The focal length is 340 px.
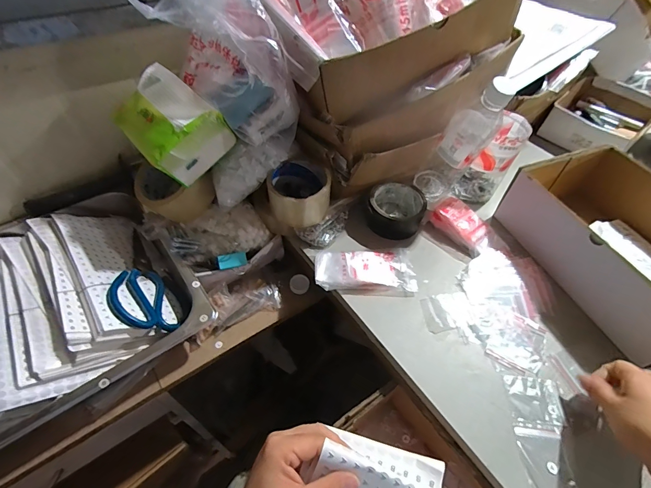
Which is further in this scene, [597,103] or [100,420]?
[597,103]

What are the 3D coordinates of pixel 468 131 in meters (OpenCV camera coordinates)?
(0.225, -0.176, 0.530)

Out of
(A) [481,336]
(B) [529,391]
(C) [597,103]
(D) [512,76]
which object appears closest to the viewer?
(B) [529,391]

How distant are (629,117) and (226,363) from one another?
111.2cm

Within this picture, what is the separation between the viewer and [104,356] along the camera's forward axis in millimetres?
419

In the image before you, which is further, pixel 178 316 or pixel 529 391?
pixel 178 316

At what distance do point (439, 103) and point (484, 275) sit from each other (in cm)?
25.7

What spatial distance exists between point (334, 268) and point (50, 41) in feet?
1.528

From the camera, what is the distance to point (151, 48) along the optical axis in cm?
48.1

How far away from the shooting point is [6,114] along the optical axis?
1.530 feet

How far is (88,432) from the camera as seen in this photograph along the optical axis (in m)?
0.422

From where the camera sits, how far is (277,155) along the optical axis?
18.92 inches

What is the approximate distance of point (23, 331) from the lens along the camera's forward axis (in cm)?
40.7

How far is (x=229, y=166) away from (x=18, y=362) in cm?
33.5

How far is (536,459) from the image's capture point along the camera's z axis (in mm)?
360

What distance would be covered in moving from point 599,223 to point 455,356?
337 millimetres

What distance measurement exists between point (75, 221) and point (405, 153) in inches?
20.48

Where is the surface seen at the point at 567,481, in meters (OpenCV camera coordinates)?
(0.248, 0.244, 0.347)

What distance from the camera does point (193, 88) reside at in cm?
45.8

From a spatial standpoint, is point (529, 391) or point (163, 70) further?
point (163, 70)

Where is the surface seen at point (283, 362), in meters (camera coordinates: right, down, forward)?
(-0.099, 0.281, 0.805)

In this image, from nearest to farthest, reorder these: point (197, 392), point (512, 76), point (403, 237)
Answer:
1. point (403, 237)
2. point (512, 76)
3. point (197, 392)

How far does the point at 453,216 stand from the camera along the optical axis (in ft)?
1.768
